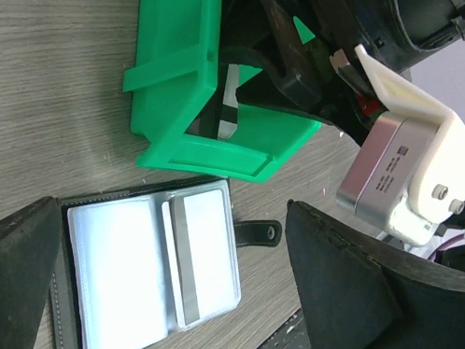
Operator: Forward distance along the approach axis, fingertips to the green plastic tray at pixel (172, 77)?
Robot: 0.098 m
